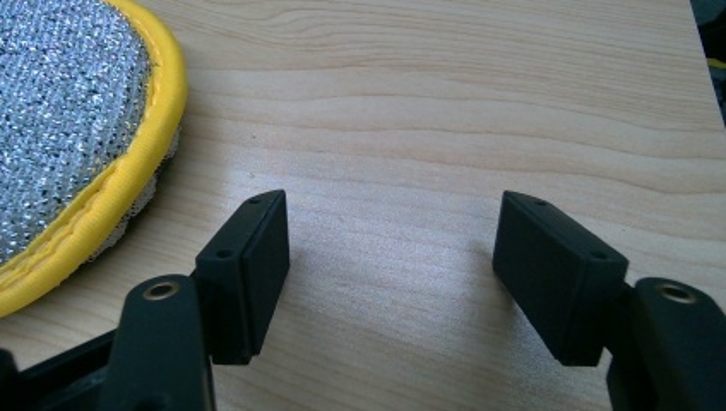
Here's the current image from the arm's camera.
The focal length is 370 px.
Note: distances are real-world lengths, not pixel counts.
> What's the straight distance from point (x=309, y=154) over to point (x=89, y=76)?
Somewhere around 7 centimeters.
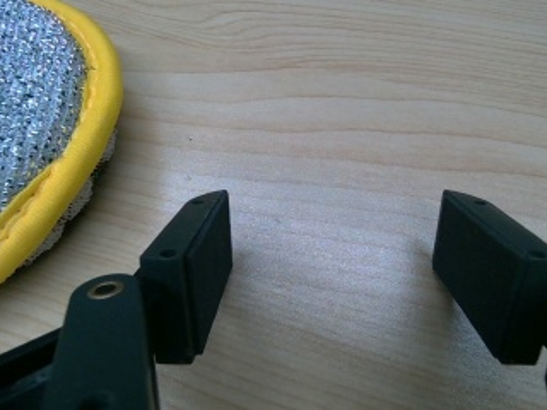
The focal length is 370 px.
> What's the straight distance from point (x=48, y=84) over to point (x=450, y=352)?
Somewhere around 13 centimeters.
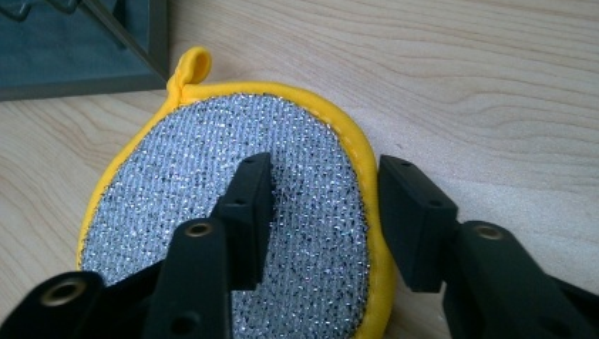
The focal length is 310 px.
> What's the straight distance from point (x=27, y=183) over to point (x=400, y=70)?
Somewhere around 20 centimeters.
